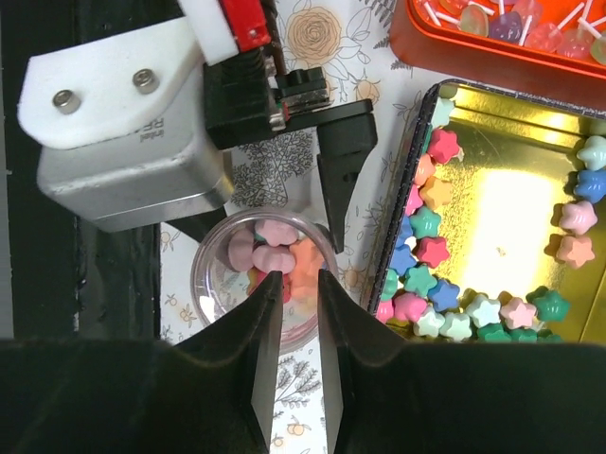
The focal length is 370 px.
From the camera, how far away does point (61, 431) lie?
0.029 metres

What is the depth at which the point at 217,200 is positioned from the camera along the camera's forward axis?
97mm

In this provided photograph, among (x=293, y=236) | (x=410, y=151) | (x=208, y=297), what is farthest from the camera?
(x=410, y=151)

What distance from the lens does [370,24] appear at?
0.267 metres

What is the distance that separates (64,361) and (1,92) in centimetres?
34.9

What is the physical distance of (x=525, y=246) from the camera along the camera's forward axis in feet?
0.913

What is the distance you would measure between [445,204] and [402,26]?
124mm

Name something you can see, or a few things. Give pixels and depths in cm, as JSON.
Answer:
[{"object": "gold tray", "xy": [511, 189], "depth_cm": 27.3}]

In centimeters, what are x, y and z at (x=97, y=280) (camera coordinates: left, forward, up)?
(16.7, 29.9, -4.0)

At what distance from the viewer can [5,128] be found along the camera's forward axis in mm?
287

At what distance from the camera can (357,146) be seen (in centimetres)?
14.0

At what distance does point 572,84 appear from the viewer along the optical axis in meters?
0.234

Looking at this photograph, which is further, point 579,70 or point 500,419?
point 579,70

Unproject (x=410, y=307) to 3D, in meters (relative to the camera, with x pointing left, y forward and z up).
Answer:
(-0.077, 0.266, -0.055)

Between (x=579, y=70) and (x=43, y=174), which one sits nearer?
(x=43, y=174)

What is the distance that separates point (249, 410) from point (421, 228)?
216 millimetres

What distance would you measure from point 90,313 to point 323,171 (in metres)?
0.245

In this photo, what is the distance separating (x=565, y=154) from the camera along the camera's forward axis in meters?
0.270
